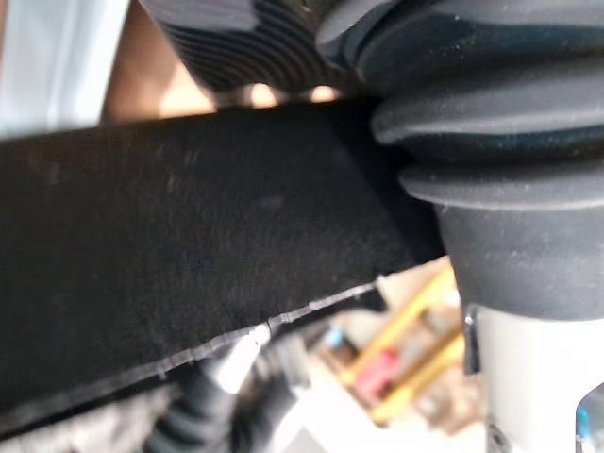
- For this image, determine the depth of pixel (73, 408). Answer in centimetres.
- I'd say 7.4 cm.
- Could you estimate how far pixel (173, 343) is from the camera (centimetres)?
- I'd say 7.1 cm.
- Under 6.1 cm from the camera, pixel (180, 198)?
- No.
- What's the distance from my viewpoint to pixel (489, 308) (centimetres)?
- I'd estimate 8.4 cm.
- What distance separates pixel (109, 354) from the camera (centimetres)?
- Looks like 6.9 cm.
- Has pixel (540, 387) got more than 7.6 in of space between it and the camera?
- No.
